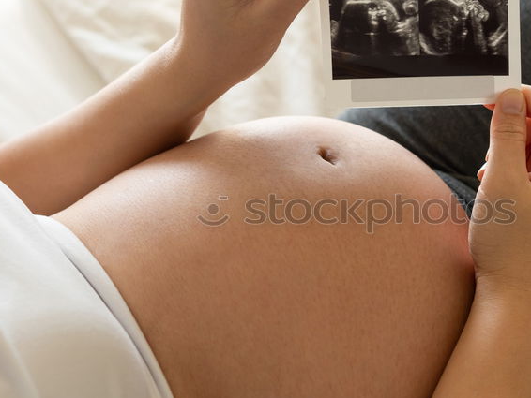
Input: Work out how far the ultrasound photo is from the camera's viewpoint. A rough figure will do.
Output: I'd estimate 0.62 m.
